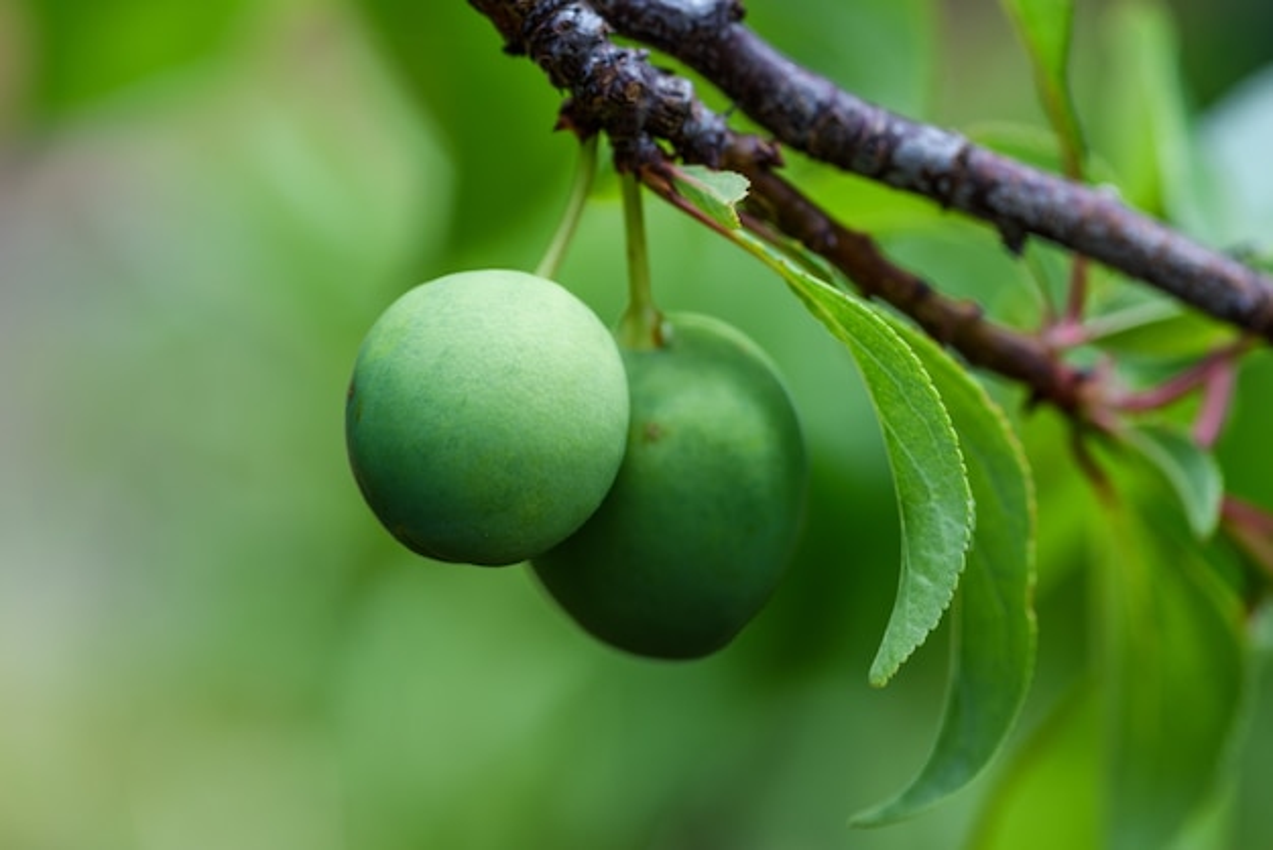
Before I do anything, I need to know how wide the fruit stem at (639,275) is. I need it in millimetres. Answer in a sentence.
Answer:
My estimate is 2 mm.
For this image, determine the depth of the small leaf at (981,594). I need it in millimetres. Answer in a sentence.
Answer:
It's roughly 217 mm from the lens.
Give me the longest visible dimension of the large green plum at (690,499). I need it in millimetres. Answer in a sentence.
Answer:
I make the large green plum at (690,499) about 31 mm.
Guess how far the large green plum at (690,499) is from the lens. I need it in millimetres. Tell me briefly.
Answer:
212 mm.
What's the physical length of the fruit stem at (639,275), in millimetres? Tell me briefly.
Answer:
Roughly 17 mm.
